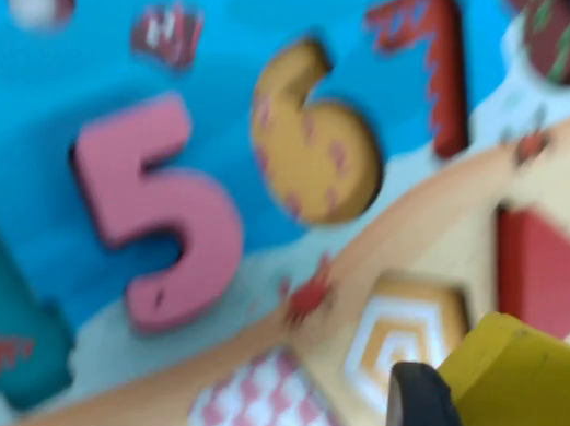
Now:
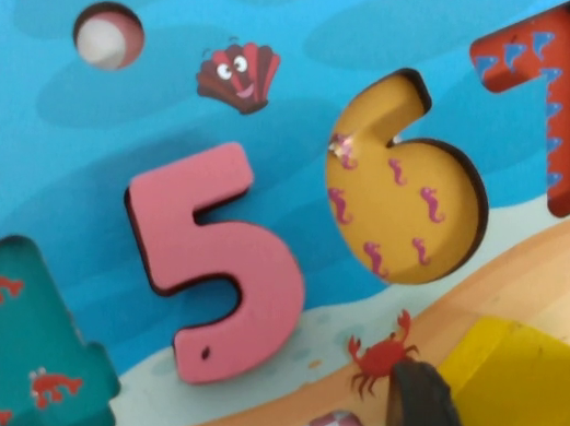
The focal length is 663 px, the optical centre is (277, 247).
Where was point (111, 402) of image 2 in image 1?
[67, 357]
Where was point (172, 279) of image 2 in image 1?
[123, 229]
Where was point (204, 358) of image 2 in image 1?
[156, 306]
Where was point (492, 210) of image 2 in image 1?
[389, 159]
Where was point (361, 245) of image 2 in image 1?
[284, 194]
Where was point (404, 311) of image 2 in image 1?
[323, 253]
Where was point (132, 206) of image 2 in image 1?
[81, 160]
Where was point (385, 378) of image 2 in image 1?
[313, 312]
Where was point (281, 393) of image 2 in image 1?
[226, 333]
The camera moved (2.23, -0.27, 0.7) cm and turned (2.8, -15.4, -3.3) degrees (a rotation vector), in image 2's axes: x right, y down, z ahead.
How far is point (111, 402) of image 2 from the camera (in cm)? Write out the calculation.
Same point in image 1: (67, 357)
Lens distortion: small
Without the rotation = (67, 357) rotated by (-2.8, 15.4, 3.3) degrees = (244, 378)
Parallax in x = 244 - 111 = 133 px
Pixels from centre = 244 - 277 = -33 px
Depth = (focal length * move right - pixels from centre * move ahead) / parallax = (663 * 2.23 - (-33) * 0.7) / 133 = (1478.49 - (-23.1)) / 133 = 1501.59 / 133 = 11.3 cm
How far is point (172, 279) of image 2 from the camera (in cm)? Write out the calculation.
Same point in image 1: (123, 229)
Lens distortion: small
Without the rotation = (123, 229) rotated by (-2.8, 15.4, 3.3) degrees = (304, 258)
Parallax in x = 304 - 172 = 132 px
Pixels from centre = 304 - 277 = 27 px
Depth = (focal length * move right - pixels from centre * move ahead) / parallax = (663 * 2.23 - 27 * 0.7) / 132 = (1478.49 - 18.9) / 132 = 1459.59 / 132 = 11.1 cm
